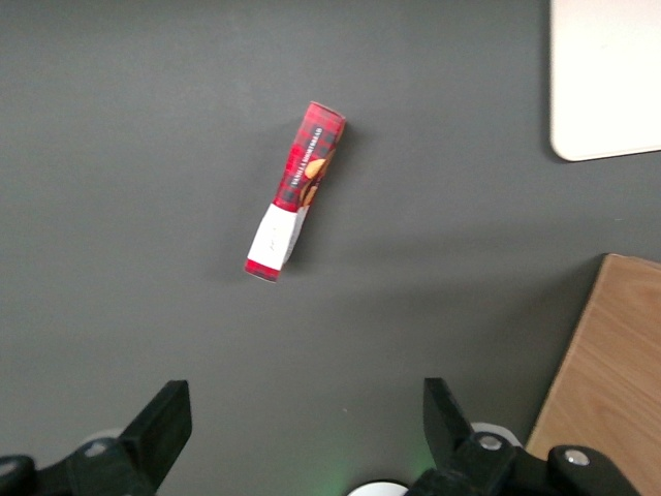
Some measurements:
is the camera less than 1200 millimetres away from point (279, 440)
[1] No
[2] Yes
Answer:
2
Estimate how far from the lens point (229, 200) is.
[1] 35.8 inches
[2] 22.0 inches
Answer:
2
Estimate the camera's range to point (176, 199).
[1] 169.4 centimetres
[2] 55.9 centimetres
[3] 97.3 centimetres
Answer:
2
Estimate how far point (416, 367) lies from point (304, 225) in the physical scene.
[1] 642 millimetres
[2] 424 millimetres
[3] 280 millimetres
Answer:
3
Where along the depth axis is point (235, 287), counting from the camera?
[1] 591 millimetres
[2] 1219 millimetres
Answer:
1
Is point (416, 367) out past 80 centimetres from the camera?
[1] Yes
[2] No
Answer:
2
